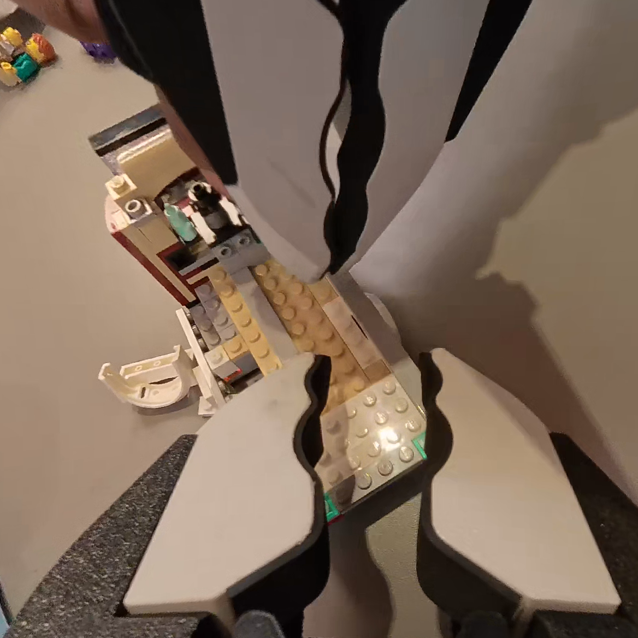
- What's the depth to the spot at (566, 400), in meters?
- That's 0.156 m.
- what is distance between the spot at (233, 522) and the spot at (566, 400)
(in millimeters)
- Approximately 139 mm.
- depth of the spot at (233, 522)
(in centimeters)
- Depth: 7.2 cm.
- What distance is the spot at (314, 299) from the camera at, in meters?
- Estimated at 0.175 m.
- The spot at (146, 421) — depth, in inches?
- It's 7.5 in away.
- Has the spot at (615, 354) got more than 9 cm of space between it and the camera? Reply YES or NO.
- YES.
